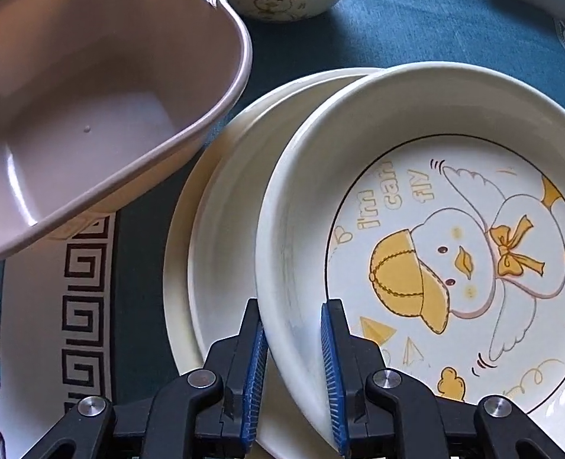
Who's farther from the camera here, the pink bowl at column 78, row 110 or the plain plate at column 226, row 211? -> the pink bowl
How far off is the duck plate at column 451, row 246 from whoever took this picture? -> 0.135 m
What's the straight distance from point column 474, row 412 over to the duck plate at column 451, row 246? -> 0.082 m
